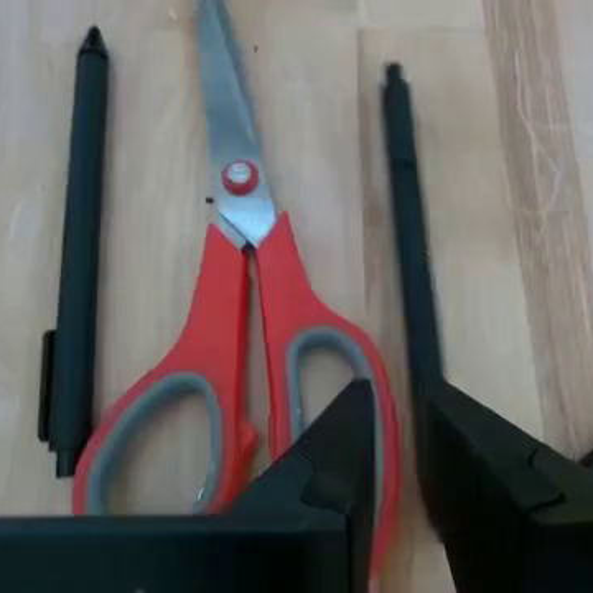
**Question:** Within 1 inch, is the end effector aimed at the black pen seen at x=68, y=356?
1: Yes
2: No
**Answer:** 2

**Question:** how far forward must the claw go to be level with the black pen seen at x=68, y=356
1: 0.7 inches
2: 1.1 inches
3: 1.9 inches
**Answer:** 2

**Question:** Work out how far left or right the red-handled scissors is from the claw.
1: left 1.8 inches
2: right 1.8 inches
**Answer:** 1

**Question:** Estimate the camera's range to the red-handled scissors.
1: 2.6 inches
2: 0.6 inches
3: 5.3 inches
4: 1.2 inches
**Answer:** 3

